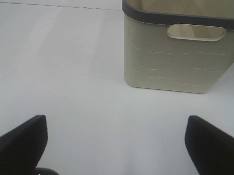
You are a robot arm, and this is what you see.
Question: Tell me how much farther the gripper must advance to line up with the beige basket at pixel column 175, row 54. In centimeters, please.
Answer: 23.5

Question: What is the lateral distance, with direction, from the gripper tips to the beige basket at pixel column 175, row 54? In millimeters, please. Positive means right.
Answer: 114

